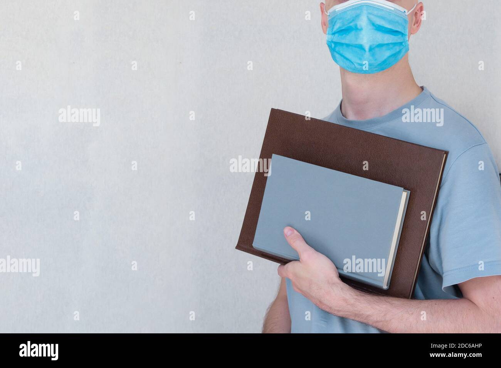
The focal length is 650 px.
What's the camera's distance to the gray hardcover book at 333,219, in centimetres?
104.4 cm
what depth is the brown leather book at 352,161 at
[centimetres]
106.8 cm
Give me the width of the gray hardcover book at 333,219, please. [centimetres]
15.6 cm
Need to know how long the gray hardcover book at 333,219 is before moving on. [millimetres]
227 mm
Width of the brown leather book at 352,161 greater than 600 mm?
no
